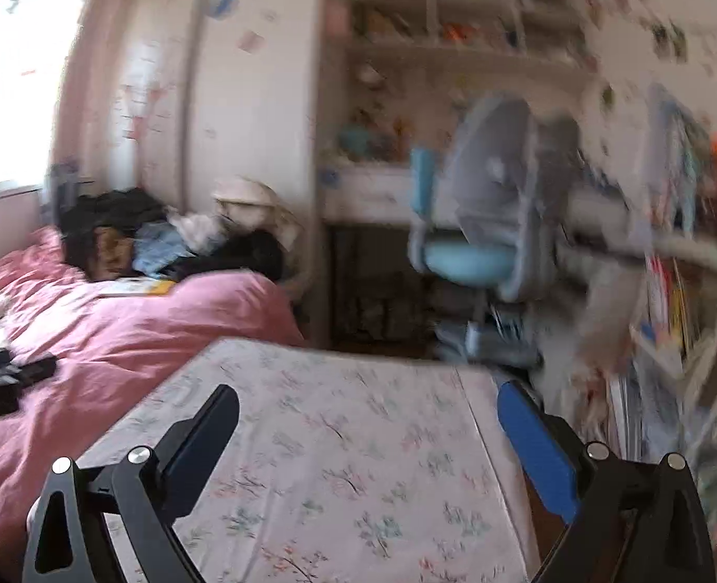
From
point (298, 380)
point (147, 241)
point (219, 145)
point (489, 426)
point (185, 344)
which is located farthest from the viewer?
point (219, 145)

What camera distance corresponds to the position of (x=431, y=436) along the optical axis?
34.2cm

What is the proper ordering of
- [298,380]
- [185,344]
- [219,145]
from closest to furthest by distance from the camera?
1. [298,380]
2. [185,344]
3. [219,145]

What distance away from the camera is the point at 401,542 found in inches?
8.22

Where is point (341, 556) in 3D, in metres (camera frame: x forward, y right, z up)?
(0.196, -0.016, -0.216)

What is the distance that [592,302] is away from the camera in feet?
2.196

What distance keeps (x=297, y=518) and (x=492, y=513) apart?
18.0cm

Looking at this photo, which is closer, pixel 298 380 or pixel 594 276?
pixel 298 380

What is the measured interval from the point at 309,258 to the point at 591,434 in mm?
1131

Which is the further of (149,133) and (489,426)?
(149,133)

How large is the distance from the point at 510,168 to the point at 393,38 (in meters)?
1.017

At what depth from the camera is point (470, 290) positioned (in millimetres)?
1488

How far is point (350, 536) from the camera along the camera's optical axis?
216 mm

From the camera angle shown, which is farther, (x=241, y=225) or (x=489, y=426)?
(x=241, y=225)

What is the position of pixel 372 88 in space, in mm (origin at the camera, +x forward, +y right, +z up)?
(1441, 63, 1066)

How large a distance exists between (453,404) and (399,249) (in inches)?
52.27

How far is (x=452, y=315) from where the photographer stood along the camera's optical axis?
140.9cm

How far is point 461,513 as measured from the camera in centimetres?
23.3

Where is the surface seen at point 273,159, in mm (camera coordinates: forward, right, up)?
(1134, -329, 507)

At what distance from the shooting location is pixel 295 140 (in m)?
1.088

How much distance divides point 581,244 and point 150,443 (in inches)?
48.55

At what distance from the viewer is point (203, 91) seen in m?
1.104

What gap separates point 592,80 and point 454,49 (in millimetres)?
735
